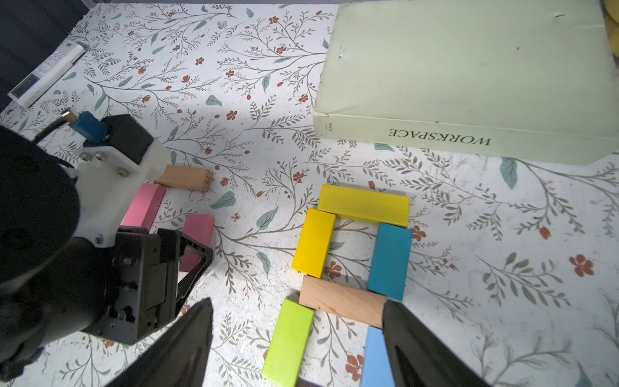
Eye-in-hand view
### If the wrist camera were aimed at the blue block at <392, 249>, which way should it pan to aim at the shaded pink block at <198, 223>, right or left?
Left.

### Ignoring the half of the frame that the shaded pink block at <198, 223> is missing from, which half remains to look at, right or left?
Left.

